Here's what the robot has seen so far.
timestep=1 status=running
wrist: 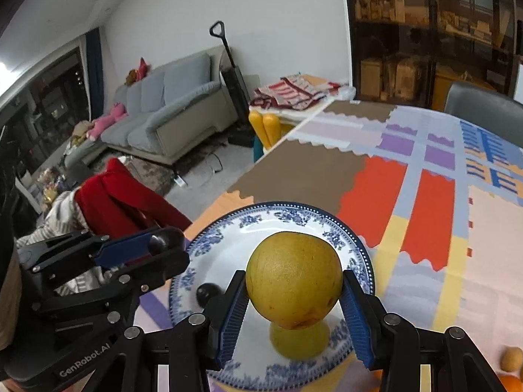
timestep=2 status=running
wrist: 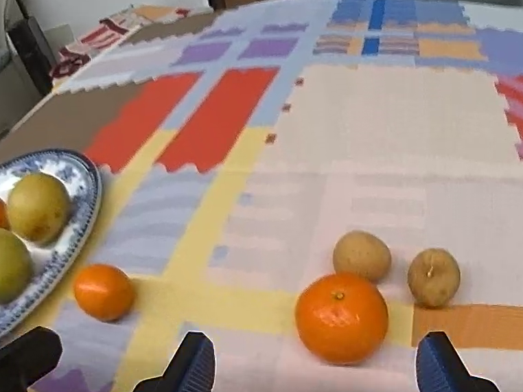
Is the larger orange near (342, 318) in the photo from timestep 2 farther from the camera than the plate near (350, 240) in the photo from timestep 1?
No.
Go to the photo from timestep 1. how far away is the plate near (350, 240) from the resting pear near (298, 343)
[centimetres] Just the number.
12.7
